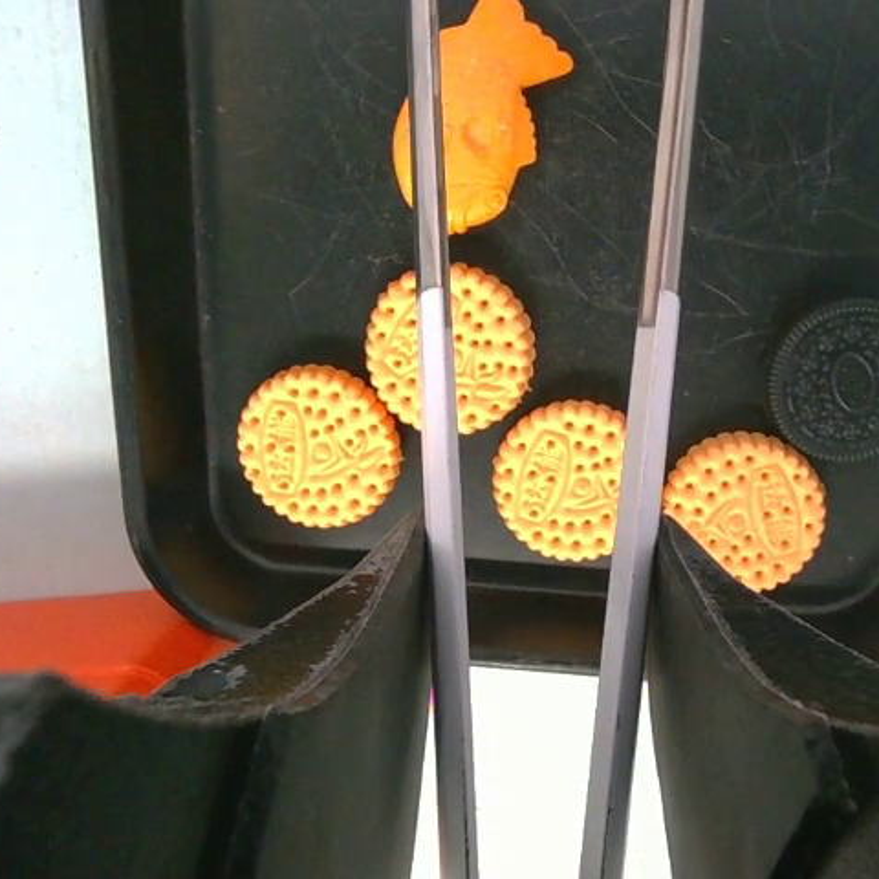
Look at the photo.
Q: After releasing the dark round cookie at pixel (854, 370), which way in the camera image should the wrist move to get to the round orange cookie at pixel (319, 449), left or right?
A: left
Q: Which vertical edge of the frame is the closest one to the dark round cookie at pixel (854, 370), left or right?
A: right
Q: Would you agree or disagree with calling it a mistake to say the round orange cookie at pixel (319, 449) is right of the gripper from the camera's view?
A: agree
